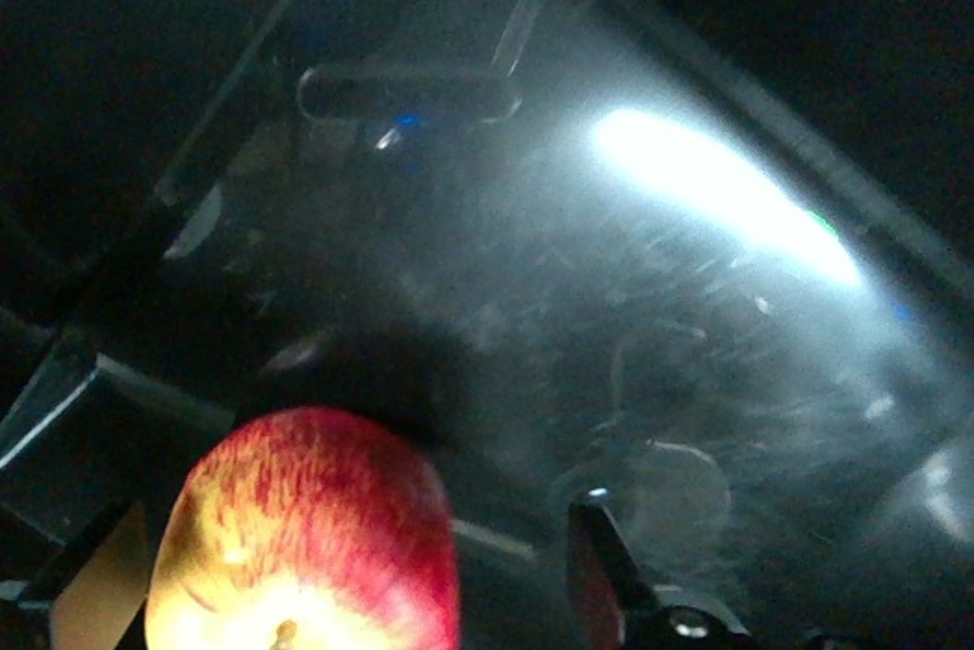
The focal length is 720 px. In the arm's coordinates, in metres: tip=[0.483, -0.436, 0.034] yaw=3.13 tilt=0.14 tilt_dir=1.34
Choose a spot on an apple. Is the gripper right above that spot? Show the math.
Apple: at (303, 597)
Where the gripper would land: (355, 547)
Offset right in the image: about -0.005 m
Offset up in the image: about 0.013 m (measured parallel to the ground, though from here the point appears below the landing spot)
Image right, in the arm's axes = (cos(yaw), sin(yaw)) = (cos(3.13), sin(3.13)) = (-1.000, 0.012)
Image up, in the arm's axes = (-sin(yaw), cos(yaw)) = (-0.012, -1.000)
Move = offset right * image right + offset up * image up = -0.005 * (-1.000, 0.012) + 0.013 * (-0.012, -1.000) = (0.005, -0.013) m
Target = tip + move = (0.483, -0.436) + (0.005, -0.013) = (0.488, -0.449) m
Distance to move = sqrt(0.005^2 + (-0.013)^2) = 0.014 m
Lined up (within 0.02 m)? 0.014 < 0.02, so yes
